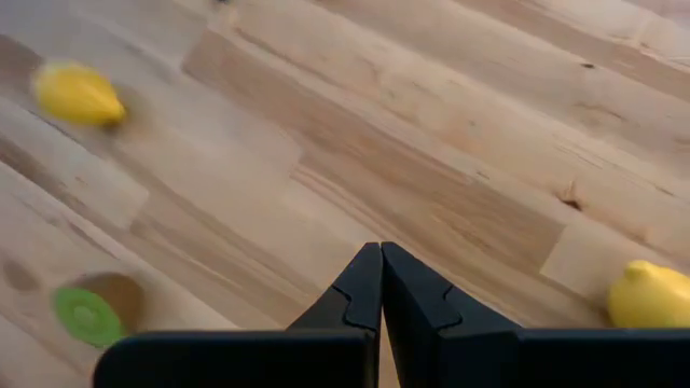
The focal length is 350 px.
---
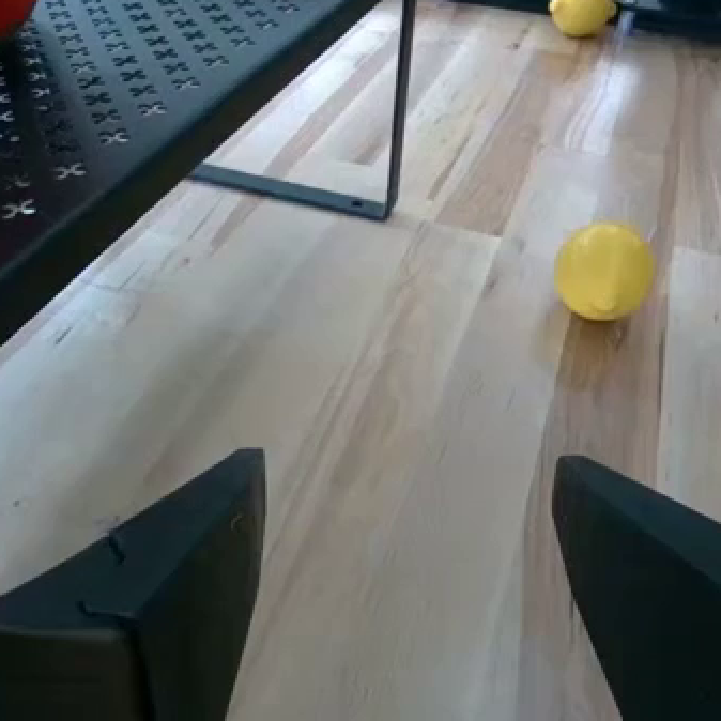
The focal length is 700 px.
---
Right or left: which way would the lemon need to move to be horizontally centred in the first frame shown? right
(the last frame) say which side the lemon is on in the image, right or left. right
